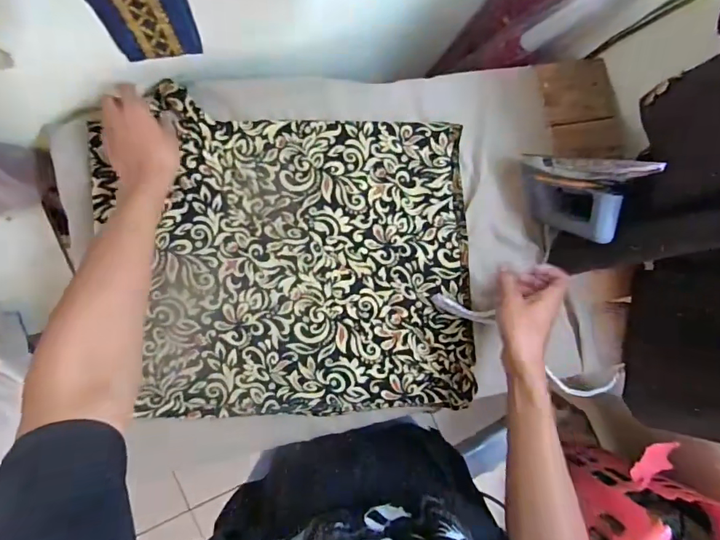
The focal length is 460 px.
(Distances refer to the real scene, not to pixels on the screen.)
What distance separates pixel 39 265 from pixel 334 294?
48.5 cm

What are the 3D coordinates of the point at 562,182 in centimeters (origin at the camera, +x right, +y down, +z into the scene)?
(26.9, -11.6, 61.1)

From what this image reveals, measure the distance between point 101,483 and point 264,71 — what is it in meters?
0.598

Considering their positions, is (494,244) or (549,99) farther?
(549,99)

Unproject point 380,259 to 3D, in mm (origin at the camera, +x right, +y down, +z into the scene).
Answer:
(29, -14, 648)

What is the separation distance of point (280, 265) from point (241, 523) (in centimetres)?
32.7

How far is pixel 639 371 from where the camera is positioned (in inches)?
29.23

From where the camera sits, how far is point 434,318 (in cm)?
64.7

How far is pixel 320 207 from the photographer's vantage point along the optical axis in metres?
0.642

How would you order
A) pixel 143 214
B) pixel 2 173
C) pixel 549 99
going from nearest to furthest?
pixel 143 214, pixel 2 173, pixel 549 99

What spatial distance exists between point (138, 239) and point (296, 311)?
0.798 ft

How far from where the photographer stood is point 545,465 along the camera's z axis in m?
0.466

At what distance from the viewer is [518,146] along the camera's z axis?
2.224 ft

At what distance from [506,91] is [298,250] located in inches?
15.31

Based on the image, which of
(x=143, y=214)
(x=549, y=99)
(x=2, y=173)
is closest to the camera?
(x=143, y=214)

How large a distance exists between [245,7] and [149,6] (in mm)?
441

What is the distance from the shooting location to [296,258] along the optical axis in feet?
2.071

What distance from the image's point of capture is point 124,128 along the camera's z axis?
522 mm

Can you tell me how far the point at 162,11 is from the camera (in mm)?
267

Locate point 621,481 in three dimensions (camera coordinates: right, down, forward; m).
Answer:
(0.460, 0.372, 0.813)

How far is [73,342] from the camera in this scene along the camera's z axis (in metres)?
0.348

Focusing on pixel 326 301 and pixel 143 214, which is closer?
pixel 143 214
